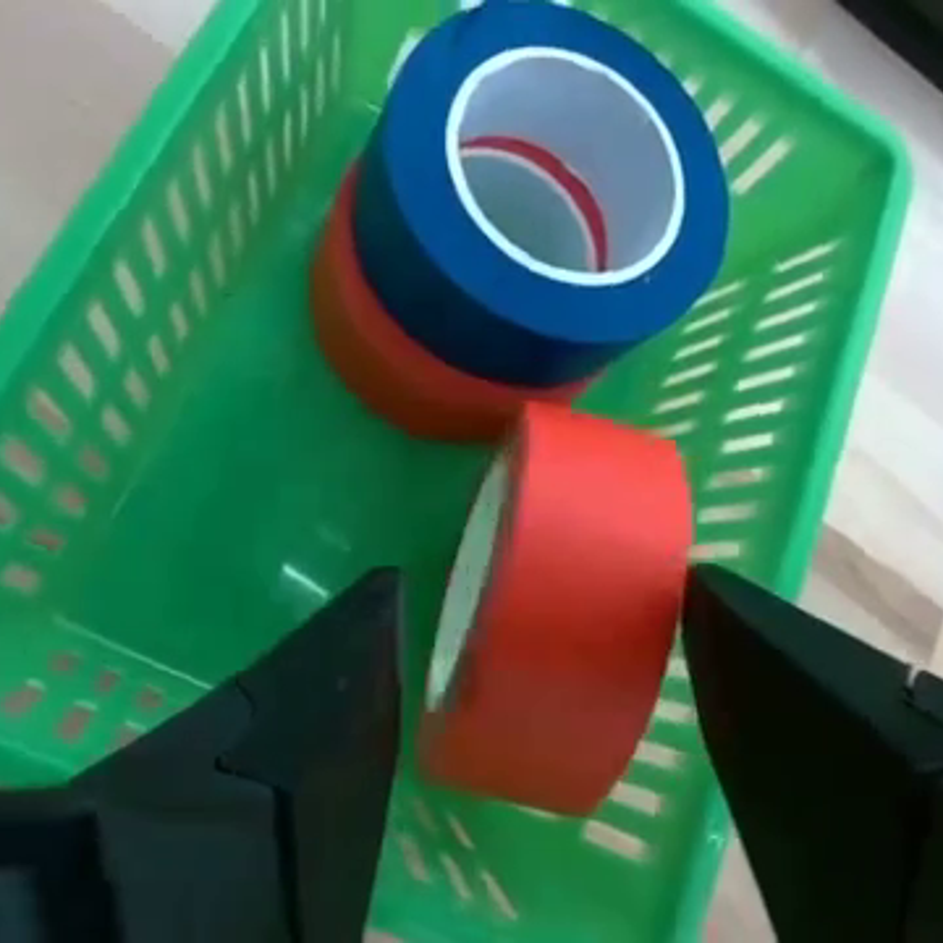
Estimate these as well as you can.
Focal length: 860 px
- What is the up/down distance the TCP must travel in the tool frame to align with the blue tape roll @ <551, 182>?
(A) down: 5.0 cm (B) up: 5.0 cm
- (B) up: 5.0 cm
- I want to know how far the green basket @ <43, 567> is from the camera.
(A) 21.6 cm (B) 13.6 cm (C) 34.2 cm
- (B) 13.6 cm
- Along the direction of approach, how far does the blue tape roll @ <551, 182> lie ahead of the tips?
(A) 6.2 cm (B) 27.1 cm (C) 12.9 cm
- (A) 6.2 cm
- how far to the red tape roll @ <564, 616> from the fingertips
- 0.5 cm
